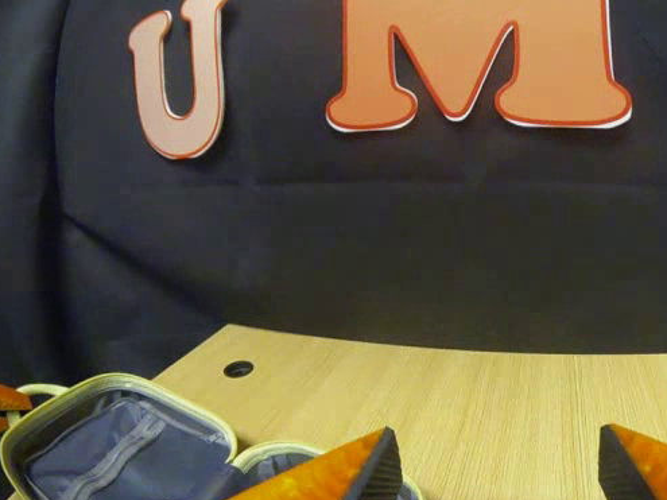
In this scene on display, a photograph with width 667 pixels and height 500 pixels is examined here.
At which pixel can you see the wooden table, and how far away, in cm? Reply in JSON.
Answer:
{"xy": [555, 426], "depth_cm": 43.6}

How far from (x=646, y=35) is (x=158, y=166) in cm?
76.0

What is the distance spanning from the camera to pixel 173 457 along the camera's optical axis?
450mm

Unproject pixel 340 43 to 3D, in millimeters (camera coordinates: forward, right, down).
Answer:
(497, -12, -290)

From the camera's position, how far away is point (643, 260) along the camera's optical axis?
43.7 cm

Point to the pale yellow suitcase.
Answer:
[28,437]

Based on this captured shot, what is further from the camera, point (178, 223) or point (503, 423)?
point (178, 223)

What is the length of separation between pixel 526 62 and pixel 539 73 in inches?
0.81

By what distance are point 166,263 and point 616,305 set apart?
0.790 metres

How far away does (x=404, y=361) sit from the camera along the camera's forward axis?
0.641 m

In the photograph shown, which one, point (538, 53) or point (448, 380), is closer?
point (538, 53)

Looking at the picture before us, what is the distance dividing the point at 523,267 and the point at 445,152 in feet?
0.644

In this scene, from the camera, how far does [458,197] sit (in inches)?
20.25

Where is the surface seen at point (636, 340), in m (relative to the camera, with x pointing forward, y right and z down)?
(0.494, 0.418, 0.152)

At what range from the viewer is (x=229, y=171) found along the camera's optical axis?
65.8cm

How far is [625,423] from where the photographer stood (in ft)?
1.313

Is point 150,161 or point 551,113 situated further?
point 150,161

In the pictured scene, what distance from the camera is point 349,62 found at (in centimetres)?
50.0

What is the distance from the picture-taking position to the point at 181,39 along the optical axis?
608 millimetres
